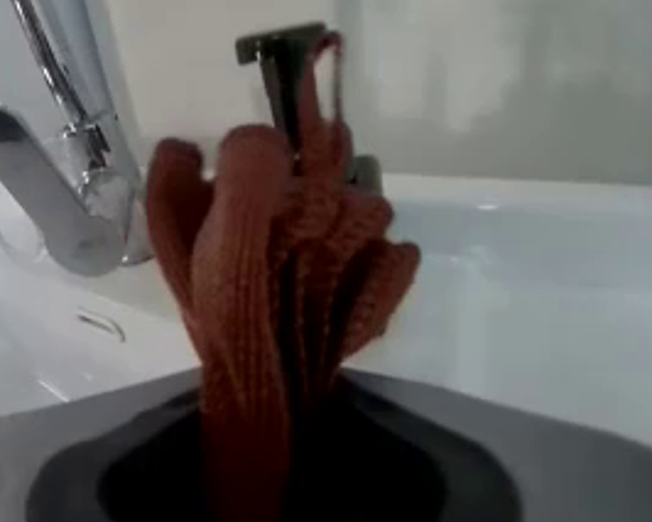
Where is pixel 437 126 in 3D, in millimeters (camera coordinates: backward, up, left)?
(-343, 127, -111)

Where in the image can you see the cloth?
(268, 283)

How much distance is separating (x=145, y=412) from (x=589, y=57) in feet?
1.26

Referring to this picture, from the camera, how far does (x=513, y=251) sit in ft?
0.69

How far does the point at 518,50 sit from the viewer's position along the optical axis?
0.28m

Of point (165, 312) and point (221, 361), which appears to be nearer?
point (221, 361)

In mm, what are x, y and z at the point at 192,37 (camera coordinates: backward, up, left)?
(-354, 253, 149)

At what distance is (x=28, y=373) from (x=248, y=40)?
0.42m

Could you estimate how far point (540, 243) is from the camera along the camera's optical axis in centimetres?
20.7

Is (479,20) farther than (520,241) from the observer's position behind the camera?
Yes

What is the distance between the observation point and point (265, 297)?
0.08 metres

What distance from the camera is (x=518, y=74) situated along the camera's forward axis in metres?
0.29

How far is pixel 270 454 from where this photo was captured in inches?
3.32

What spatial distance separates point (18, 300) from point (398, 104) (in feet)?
1.34

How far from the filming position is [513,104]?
308 millimetres

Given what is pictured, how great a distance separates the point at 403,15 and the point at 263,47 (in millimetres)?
232

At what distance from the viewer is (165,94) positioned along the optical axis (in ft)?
1.36
